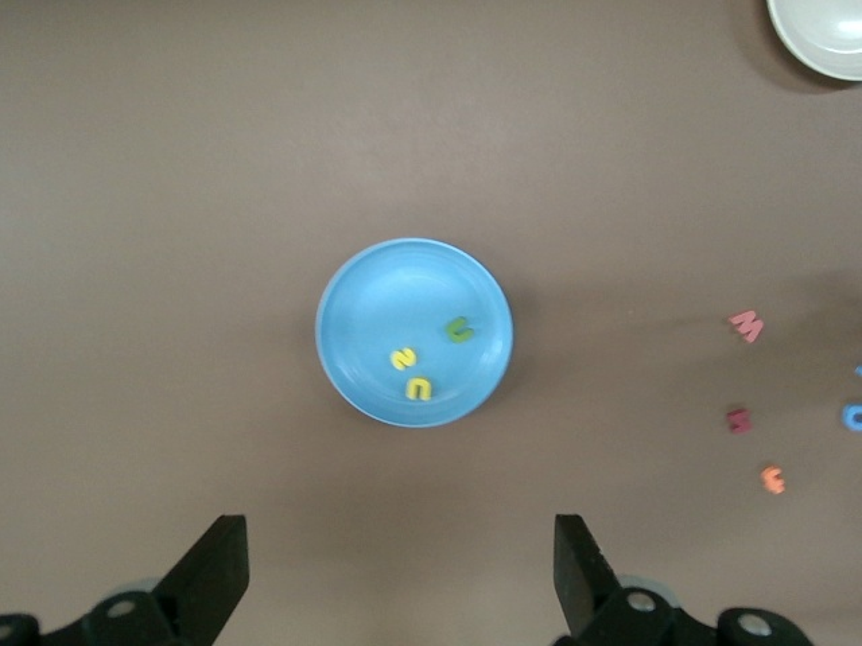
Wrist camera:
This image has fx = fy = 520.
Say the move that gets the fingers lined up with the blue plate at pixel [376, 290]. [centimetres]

left: 5.1 centimetres, up: 6.9 centimetres

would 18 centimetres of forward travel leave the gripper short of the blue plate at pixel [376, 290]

yes

